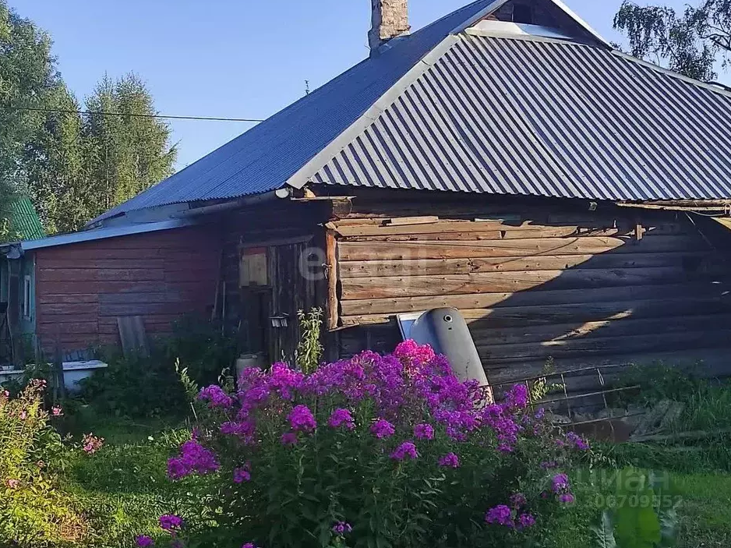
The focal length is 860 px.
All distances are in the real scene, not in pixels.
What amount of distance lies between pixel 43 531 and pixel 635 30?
2466cm

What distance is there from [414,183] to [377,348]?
6.55ft

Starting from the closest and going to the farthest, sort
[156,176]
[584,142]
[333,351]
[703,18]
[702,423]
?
[702,423], [333,351], [584,142], [703,18], [156,176]

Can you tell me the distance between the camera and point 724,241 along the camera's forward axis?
38.4ft

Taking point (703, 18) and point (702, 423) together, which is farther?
point (703, 18)

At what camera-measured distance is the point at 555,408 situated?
33.8 ft

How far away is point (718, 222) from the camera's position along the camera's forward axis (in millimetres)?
11330

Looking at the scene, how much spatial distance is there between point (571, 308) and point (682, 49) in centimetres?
1756

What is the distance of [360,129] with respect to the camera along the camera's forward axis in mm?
10887

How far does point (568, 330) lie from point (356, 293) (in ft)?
9.75

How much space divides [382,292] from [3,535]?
566 cm

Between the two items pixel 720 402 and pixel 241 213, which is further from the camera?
pixel 241 213

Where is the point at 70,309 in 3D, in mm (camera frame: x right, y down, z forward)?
(-4690, 557, 13717)

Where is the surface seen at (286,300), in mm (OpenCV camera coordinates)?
(-1049, 351, 11448)

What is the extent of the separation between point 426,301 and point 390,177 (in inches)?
64.1

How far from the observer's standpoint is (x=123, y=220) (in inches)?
779

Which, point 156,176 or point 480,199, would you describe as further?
point 156,176

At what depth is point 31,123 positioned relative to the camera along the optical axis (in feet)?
87.5

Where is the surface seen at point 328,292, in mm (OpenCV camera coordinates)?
(-438, 221, 10205)

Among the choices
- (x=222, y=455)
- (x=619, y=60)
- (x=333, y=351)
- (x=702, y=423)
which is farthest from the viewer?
(x=619, y=60)

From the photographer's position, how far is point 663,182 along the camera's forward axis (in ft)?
37.8

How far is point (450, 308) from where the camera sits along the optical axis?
1012 centimetres

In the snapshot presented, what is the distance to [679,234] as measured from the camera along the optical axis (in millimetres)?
11815
